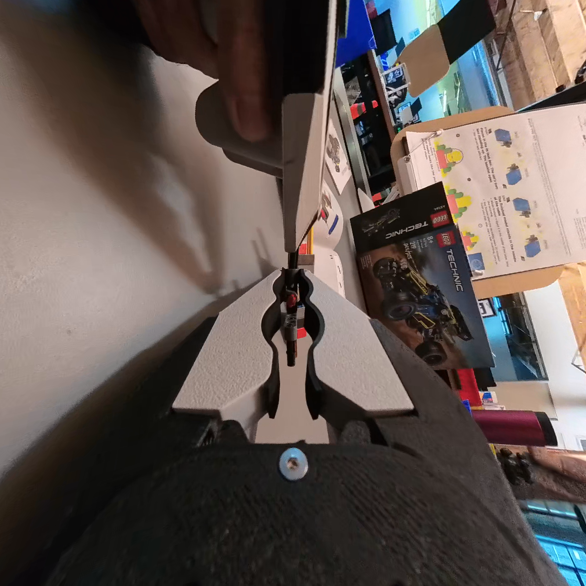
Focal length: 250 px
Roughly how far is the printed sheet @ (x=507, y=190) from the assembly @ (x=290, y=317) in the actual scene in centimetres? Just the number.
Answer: 52.7
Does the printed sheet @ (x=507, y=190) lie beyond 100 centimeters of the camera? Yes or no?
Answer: no
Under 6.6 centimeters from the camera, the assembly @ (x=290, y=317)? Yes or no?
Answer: no
